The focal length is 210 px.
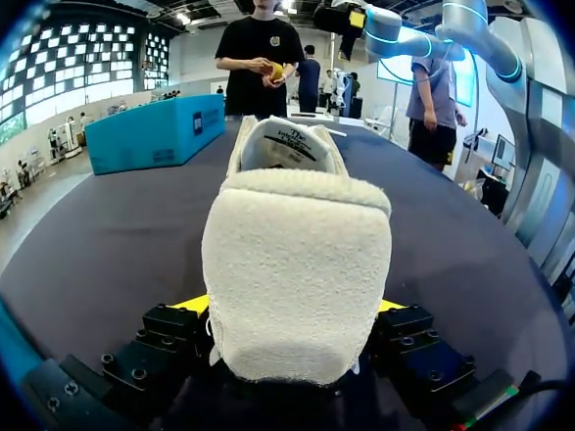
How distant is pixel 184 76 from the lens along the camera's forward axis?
4776 mm

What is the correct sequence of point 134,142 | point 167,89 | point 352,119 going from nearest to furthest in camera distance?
point 134,142 < point 352,119 < point 167,89

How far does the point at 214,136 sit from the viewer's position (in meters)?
0.559

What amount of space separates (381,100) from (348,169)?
4182 millimetres

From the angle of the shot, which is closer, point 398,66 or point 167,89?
point 398,66

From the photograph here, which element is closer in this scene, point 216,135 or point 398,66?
point 216,135

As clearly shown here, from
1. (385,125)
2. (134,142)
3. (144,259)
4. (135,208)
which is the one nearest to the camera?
(144,259)

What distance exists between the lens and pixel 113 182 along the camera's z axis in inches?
12.44

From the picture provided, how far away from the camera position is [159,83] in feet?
15.074

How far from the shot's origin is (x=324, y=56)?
4652 mm

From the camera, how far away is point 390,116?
305.5cm

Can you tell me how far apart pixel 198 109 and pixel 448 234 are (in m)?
0.549

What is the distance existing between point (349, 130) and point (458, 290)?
79.3 cm

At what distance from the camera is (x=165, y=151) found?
35.5cm

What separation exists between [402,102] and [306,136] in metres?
3.938

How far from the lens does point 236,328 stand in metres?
0.053

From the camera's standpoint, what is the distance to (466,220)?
24.9cm

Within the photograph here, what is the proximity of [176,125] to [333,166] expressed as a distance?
0.361 meters

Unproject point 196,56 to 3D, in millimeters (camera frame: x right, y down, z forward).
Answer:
(-2805, -4881, 4491)

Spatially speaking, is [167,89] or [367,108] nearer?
[367,108]

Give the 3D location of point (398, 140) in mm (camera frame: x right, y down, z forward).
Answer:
(2006, -1364, 3205)

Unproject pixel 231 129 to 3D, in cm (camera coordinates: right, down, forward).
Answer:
(-20.5, -31.4, 69.6)

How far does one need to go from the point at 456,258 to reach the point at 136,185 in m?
0.500
